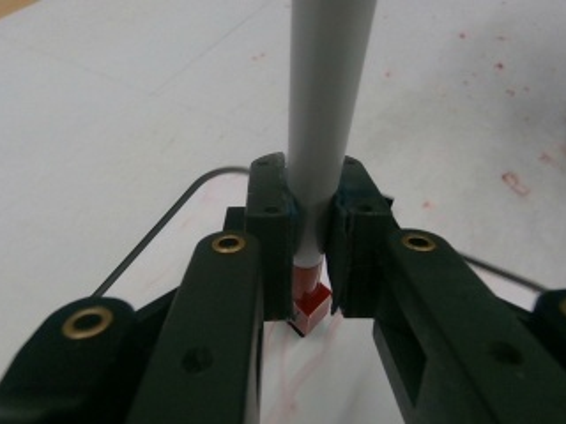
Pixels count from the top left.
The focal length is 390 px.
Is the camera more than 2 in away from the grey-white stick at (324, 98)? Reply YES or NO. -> YES
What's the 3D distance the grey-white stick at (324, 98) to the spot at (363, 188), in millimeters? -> approx. 30 mm
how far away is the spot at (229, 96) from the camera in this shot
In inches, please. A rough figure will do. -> approx. 9 in
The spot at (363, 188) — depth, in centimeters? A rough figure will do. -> approx. 9 cm
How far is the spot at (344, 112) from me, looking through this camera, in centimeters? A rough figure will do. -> approx. 7 cm
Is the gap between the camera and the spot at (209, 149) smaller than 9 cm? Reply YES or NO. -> NO
